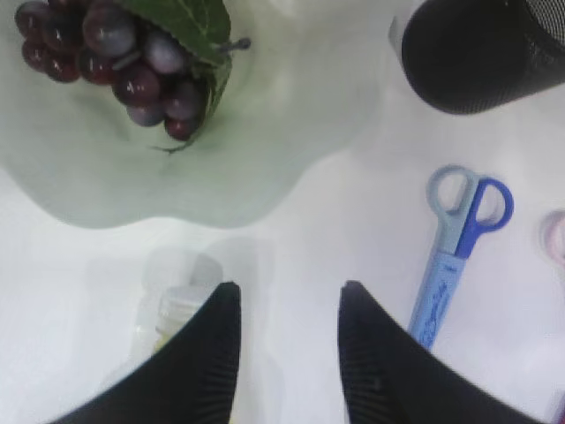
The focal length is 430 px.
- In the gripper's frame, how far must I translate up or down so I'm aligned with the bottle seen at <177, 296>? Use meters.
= 0.046 down
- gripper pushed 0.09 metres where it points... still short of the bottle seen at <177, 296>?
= No
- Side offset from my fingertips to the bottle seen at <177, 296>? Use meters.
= 0.053 to the left
